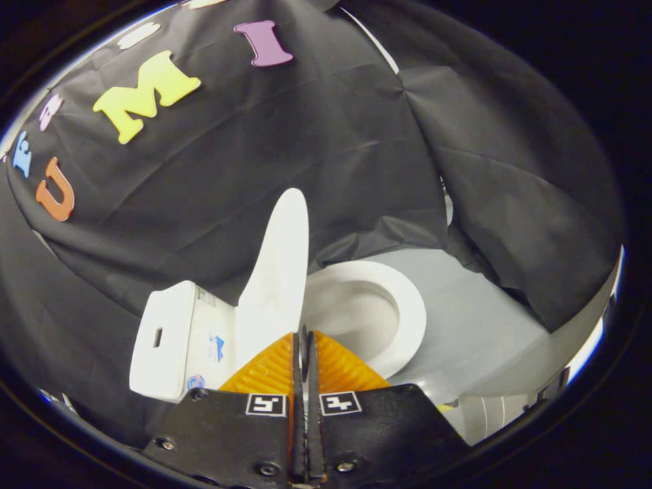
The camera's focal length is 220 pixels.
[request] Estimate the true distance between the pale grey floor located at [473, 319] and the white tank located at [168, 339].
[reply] roughly 97.0 centimetres
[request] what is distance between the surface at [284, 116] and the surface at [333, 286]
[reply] roughly 71.2 centimetres
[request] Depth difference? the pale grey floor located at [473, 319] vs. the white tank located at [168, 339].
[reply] roughly 31.1 centimetres
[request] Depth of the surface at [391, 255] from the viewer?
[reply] roughly 105.2 centimetres
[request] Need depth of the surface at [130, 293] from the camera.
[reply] roughly 85.2 centimetres
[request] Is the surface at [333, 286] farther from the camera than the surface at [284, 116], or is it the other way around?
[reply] the surface at [284, 116]
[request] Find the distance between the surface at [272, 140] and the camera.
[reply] roughly 73.6 centimetres
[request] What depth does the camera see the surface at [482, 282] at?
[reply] roughly 75.4 centimetres
